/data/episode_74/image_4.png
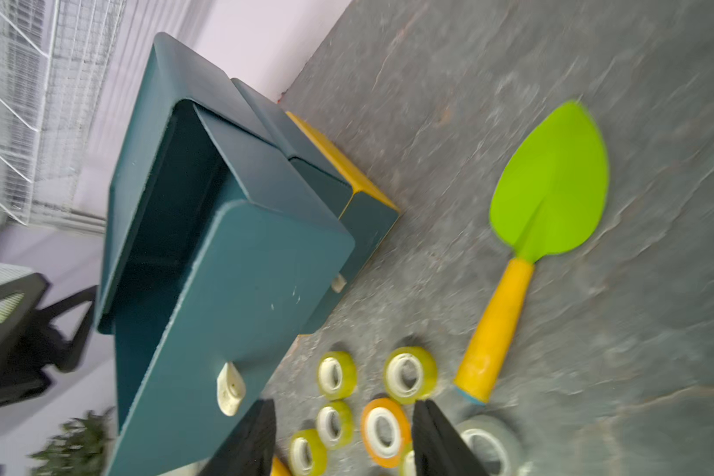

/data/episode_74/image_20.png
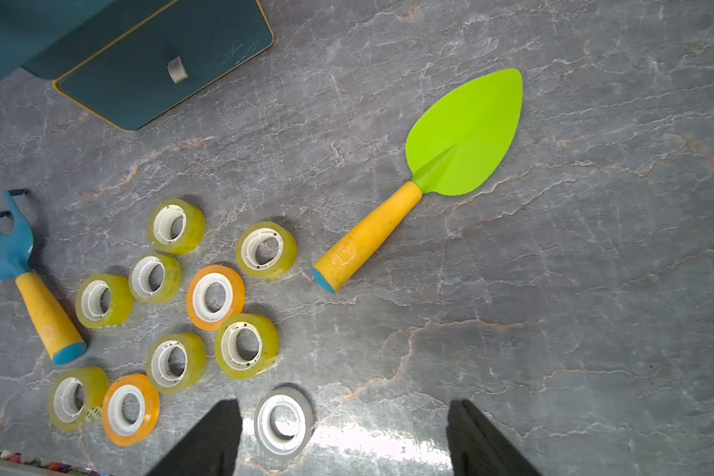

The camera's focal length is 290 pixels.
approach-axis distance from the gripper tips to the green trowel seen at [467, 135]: 18.4 cm.
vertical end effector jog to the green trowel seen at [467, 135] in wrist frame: Up by 6.3 cm.
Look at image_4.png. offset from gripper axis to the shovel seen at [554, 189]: Right by 15.8 cm and up by 3.1 cm.
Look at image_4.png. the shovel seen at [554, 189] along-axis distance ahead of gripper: 15.4 cm.
